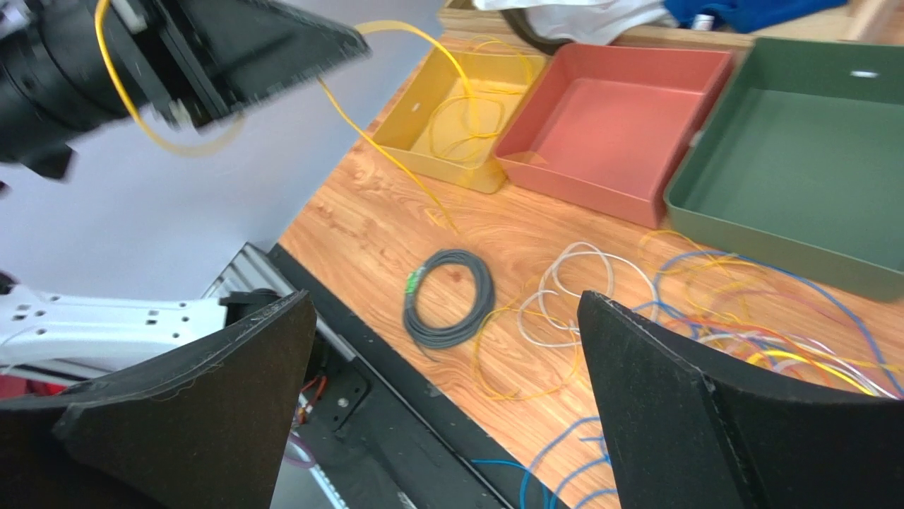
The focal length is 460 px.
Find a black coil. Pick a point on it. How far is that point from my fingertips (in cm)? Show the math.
Where the fingertips would meet: at (444, 305), depth ≈ 14.9 cm
Black coil: at (480, 283), depth ≈ 52.4 cm
Ahead = object depth - fingertip depth = 52.4 - 14.9 = 37.5 cm
Right of the fingertips ≈ 4.0 cm
Down from the fingertips ≈ 1.8 cm
Straight-line distance = sqrt(ahead^2 + right^2 + down^2) = sqrt(37.5^2 + 4.0^2 + 1.8^2) = 37.8 cm
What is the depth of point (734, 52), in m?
0.447
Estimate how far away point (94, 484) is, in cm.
6.1
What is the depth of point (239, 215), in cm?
77.0
